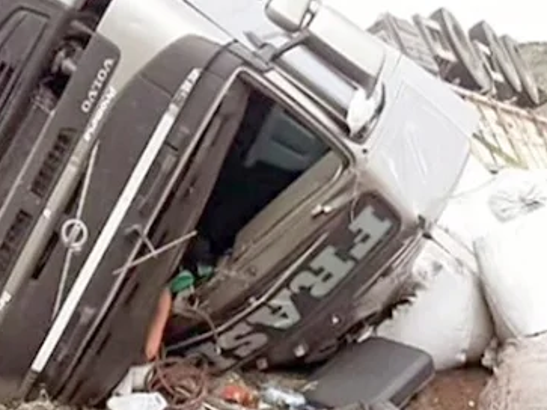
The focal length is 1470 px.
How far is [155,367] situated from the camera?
533 cm

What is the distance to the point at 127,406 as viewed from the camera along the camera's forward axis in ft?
17.0

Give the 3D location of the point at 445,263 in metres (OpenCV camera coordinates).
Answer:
(0.72, 0.24, 6.13)

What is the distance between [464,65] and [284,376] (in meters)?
6.65

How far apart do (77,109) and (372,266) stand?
3.86ft

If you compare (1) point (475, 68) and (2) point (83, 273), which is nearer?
(2) point (83, 273)

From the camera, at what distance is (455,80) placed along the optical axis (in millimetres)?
11707

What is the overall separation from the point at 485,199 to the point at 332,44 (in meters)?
1.88

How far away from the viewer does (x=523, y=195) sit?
22.8ft

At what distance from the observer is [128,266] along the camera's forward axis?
490cm

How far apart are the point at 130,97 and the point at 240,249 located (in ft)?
2.52

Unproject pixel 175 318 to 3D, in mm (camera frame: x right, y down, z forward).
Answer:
(-358, 416, 5405)

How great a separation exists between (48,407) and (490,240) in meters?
2.08

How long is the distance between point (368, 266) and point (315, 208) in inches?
11.9

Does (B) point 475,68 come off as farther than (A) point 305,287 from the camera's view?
Yes

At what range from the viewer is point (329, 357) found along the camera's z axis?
5.72 m

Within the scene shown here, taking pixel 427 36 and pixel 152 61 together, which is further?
pixel 427 36

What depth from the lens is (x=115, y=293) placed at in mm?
4933

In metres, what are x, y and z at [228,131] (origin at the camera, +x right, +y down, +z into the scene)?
(-0.15, -0.24, 4.90)

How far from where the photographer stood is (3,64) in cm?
516

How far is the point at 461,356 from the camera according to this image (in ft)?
19.5
